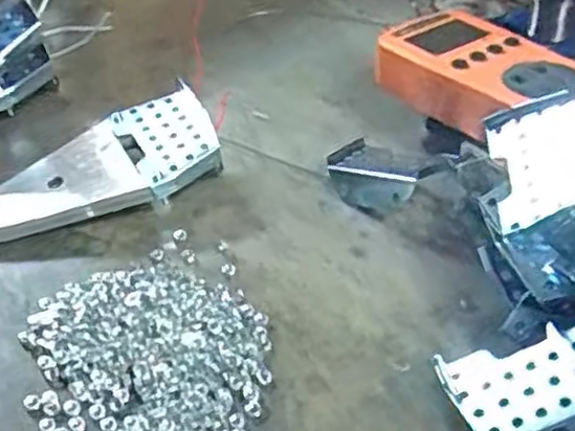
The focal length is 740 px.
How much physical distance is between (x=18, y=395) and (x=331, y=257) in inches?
6.50

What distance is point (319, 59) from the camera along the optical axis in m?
0.514

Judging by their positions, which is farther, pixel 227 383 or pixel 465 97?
pixel 465 97

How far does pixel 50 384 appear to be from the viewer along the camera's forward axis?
32.0 cm

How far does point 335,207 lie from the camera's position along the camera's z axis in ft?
1.347

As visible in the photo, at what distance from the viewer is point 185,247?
387 mm

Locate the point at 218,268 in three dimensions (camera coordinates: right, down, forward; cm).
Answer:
(-3.5, 2.7, 37.5)

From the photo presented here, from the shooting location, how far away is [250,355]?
0.332m

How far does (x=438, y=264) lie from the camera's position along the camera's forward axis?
38.1 cm

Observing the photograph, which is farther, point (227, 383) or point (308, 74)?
point (308, 74)

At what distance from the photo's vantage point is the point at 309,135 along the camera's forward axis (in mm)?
459

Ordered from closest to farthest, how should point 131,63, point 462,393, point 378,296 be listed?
point 462,393
point 378,296
point 131,63

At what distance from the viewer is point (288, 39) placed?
53.6cm

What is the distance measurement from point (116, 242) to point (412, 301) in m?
0.157

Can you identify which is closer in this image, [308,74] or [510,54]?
[510,54]

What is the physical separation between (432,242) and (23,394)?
8.48 inches

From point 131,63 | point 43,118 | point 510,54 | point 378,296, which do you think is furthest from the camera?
point 131,63

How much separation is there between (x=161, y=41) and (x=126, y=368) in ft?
0.938

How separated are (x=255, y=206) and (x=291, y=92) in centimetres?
11.2

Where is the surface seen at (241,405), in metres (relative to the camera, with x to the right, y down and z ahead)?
(-0.020, 0.081, 0.314)

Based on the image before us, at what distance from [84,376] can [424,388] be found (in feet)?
0.494

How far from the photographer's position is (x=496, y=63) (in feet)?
1.303

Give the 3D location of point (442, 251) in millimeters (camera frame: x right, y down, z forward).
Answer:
(81, 19, 387)
